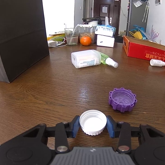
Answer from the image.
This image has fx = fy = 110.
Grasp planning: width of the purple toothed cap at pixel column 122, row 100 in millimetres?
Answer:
About 51 millimetres
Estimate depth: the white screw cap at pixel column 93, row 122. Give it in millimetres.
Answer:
About 148 millimetres
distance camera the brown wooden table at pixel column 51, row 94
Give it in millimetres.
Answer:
About 221 millimetres
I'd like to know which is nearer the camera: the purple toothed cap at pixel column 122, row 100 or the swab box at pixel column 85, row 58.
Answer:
The purple toothed cap
